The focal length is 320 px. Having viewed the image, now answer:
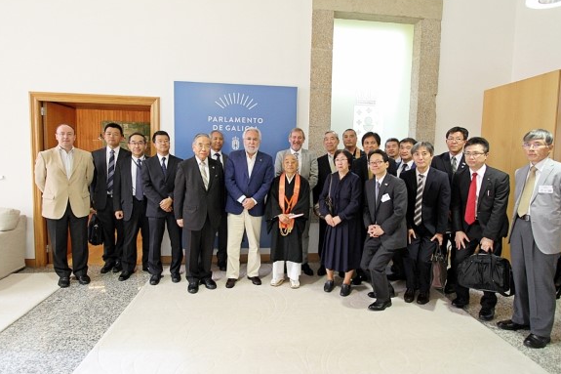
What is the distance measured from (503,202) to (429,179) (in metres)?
0.62

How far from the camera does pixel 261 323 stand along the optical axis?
282 cm

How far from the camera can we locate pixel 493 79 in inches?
181

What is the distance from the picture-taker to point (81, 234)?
365 cm

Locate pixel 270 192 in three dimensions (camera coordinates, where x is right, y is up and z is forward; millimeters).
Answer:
(-107, -64, 3590)

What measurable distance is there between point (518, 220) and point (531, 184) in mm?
309

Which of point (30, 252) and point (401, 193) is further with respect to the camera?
point (30, 252)

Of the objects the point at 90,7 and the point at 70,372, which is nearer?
the point at 70,372

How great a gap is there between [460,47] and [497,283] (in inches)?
134

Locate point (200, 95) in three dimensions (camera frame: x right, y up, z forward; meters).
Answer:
(-1.03, 1.18, 4.14)

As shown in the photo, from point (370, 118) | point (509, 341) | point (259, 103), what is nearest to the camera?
point (509, 341)

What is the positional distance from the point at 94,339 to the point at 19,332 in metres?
0.67

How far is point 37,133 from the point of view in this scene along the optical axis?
3975mm

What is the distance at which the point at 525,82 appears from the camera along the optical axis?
3828 mm

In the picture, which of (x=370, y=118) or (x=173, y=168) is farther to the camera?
(x=370, y=118)

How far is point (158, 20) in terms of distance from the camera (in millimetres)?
4018

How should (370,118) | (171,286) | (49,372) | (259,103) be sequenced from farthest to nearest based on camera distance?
(370,118) → (259,103) → (171,286) → (49,372)

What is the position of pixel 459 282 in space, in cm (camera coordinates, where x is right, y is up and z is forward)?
(161, -86, 292)

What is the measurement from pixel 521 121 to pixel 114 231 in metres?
5.18

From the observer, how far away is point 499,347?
99.3 inches

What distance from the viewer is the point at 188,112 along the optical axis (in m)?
4.15

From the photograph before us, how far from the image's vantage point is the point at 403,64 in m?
5.29

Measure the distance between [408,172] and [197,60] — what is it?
2.92 metres
